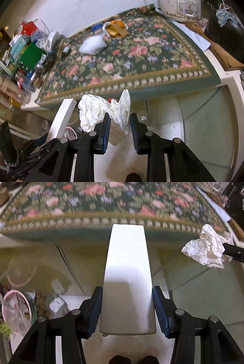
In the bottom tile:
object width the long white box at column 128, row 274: 0.05 meters
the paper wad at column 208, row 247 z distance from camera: 0.15 meters
